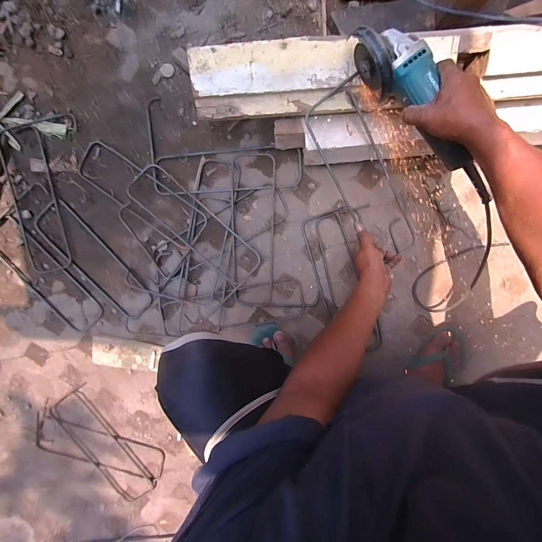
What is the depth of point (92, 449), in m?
0.759
